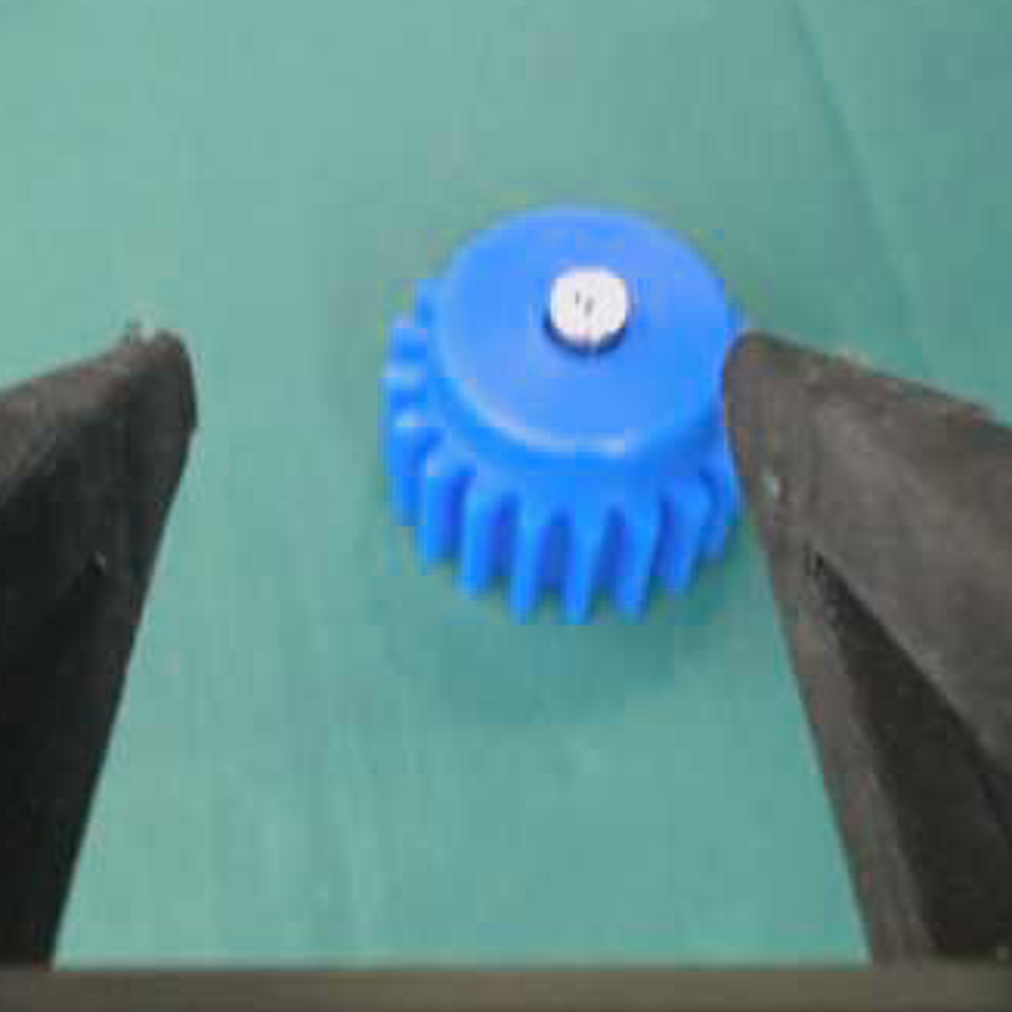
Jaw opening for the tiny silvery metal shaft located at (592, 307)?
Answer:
About 13 millimeters, judging by the image.
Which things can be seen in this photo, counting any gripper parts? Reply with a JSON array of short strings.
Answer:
["blue gear", "metal shaft", "left gripper finger", "right gripper finger"]
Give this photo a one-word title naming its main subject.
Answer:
Gear
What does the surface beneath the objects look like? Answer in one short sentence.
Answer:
It is a plain, mostly smooth green surface.
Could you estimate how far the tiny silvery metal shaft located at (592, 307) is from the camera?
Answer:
322 millimeters from the camera.
